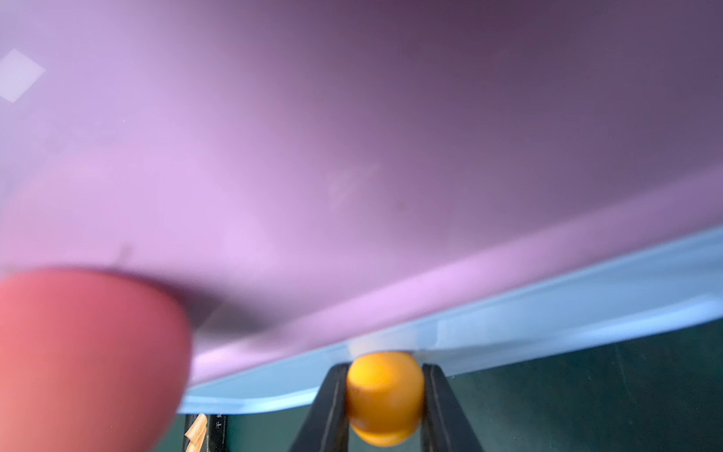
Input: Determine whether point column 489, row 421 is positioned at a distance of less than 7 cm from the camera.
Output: no
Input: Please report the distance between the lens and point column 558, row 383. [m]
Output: Approximately 0.161 m.
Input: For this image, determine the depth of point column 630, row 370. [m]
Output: It's roughly 0.148 m from the lens.
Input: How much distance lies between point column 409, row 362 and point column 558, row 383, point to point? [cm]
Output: About 12.6 cm apart.
